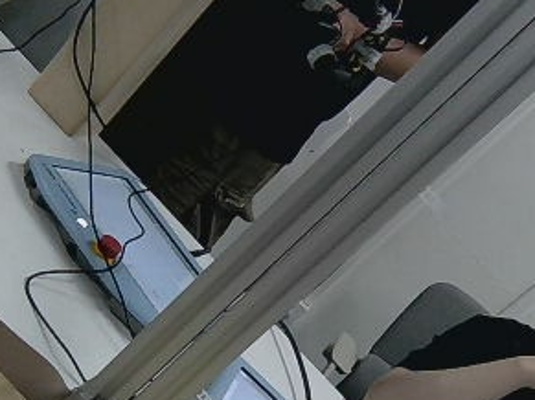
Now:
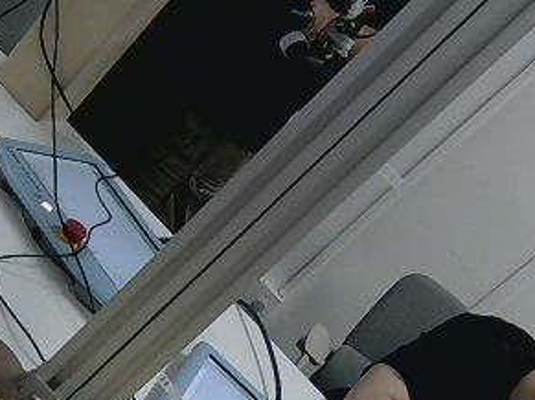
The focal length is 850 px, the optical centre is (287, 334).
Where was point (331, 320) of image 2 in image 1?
[358, 328]
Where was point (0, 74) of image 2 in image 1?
[34, 91]
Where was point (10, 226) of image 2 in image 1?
[46, 242]
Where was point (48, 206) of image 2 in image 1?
[84, 222]
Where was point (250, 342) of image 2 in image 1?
[280, 353]
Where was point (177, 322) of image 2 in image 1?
[219, 341]
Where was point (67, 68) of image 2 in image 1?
[100, 85]
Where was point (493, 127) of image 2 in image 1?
[518, 135]
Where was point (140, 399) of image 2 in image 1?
out of view
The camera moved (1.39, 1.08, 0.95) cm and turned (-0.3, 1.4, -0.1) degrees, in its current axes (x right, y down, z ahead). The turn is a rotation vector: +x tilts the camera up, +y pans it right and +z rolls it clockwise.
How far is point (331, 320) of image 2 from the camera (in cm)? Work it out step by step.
Match in image 1: (358, 328)
Lens distortion: small
Without the rotation = (358, 328) rotated by (0.3, -1.4, 0.1) degrees = (337, 324)
Shift in x = 337 - 331 = 6 px, too small to triangulate
Estimated depth ≈ 261.0 cm
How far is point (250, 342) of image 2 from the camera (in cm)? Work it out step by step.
Match in image 1: (280, 353)
Lens distortion: small
Without the rotation = (280, 353) rotated by (0.3, -1.4, 0.1) degrees = (259, 349)
Shift in x = 259 - 250 = 9 px, too small to triangulate
Estimated depth ≈ 128.4 cm
